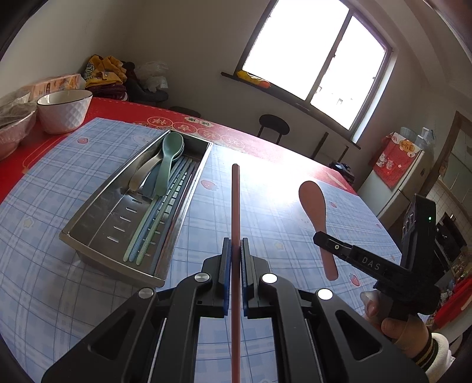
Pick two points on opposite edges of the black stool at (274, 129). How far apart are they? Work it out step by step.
Physical size ≈ 22.3 cm
Edge pixels: (259, 123), (287, 134)
Apparent size = sqrt((287 - 259)^2 + (134 - 123)^2) = 30 px
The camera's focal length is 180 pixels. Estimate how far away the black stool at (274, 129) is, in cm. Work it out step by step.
Distance = focal length * physical size / apparent size = 180 * 22.3 / 30 = 133.8 cm
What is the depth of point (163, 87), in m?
0.854
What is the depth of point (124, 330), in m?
0.044
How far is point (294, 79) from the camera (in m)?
1.253
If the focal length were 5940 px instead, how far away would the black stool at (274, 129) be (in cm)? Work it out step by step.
Distance = focal length * physical size / apparent size = 5940 * 22.3 / 30 = 4415.4 cm
